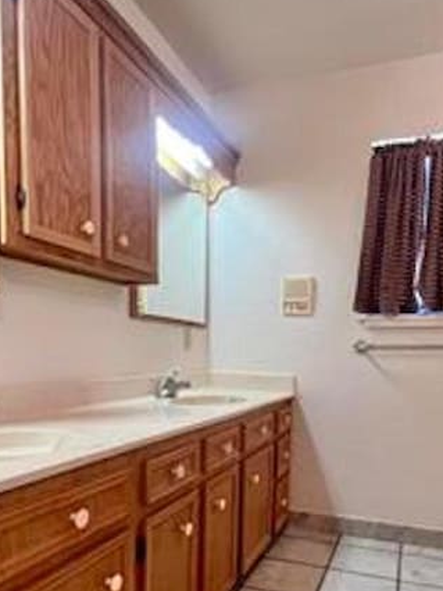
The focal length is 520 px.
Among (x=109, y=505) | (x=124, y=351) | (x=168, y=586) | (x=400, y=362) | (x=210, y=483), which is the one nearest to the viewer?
(x=109, y=505)

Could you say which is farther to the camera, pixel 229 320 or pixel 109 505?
pixel 229 320

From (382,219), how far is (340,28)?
860 millimetres

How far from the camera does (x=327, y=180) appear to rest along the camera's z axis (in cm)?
296

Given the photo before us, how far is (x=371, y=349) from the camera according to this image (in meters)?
2.75

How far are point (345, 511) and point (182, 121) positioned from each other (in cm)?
210

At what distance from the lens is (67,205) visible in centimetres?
162

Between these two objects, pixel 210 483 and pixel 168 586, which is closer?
pixel 168 586

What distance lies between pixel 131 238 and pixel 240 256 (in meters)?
1.22

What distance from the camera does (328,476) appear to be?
275cm

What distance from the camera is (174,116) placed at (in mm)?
2366

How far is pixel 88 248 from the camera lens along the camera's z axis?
5.58 feet

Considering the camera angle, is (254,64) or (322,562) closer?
(322,562)

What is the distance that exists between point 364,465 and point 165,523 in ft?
5.33

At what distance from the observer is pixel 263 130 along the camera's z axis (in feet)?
10.3

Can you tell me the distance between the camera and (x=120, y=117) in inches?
75.1

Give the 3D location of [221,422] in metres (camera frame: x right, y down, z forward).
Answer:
(0.00, 0.44, 1.77)

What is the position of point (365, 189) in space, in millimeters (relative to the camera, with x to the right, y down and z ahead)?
(755, -518, 2860)

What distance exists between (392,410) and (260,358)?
0.78m

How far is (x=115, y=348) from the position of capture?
2.19 m

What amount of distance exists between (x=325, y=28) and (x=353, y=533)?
8.14ft

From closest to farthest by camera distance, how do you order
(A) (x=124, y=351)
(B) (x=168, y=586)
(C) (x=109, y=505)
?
(C) (x=109, y=505) → (B) (x=168, y=586) → (A) (x=124, y=351)

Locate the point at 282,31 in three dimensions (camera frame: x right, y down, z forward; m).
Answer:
(0.29, -1.17, 2.68)
